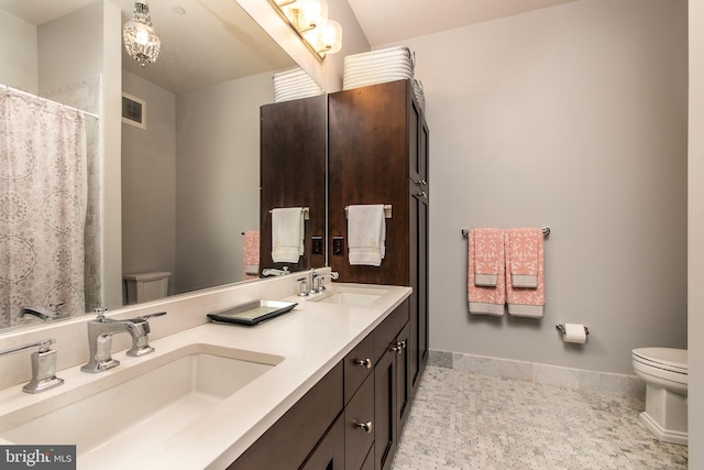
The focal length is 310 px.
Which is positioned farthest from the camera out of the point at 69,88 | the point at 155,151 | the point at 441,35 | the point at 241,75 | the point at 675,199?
the point at 441,35

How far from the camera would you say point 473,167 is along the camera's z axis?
240 cm

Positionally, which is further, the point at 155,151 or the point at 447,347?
the point at 447,347

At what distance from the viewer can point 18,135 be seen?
615mm

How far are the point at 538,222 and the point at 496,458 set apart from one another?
1547 millimetres

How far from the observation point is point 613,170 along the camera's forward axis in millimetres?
2100

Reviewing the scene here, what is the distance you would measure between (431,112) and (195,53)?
6.35ft

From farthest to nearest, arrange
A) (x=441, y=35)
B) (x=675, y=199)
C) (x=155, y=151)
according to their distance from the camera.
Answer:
(x=441, y=35) > (x=675, y=199) > (x=155, y=151)

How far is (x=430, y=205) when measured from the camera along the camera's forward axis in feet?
8.29

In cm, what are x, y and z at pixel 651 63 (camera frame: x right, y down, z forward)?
(198, -113, 203)

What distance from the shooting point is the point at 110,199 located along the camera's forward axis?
2.56 feet

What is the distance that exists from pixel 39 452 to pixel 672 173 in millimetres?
3032

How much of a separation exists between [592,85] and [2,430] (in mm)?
3072

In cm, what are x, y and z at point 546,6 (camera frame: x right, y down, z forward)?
(140, -165, 221)

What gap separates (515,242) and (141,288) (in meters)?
2.25

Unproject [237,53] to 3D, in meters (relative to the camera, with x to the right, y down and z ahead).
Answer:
(-0.46, -0.73, 1.23)

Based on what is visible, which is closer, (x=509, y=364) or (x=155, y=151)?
(x=155, y=151)

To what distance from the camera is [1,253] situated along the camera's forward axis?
60 cm

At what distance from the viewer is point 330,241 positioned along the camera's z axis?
1955 mm

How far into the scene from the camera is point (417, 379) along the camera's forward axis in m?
2.02

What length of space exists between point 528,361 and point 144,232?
254 centimetres

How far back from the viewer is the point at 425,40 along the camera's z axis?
253 centimetres
